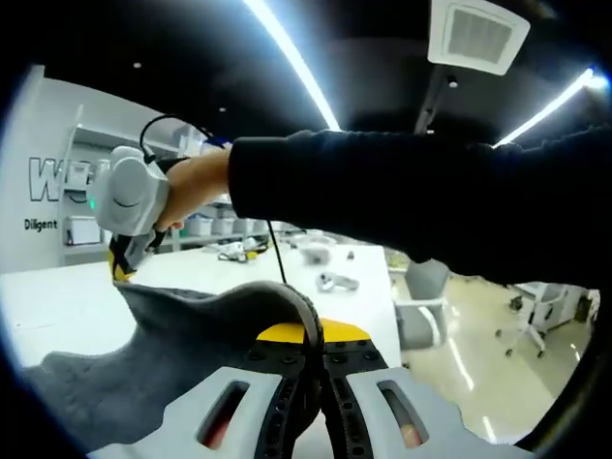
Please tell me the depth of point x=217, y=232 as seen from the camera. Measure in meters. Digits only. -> 3.1
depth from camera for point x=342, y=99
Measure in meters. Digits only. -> 2.8
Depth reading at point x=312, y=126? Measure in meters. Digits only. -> 3.7
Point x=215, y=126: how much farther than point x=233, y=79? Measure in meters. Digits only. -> 1.0
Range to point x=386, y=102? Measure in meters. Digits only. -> 2.7
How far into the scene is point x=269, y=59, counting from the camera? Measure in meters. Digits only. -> 1.8
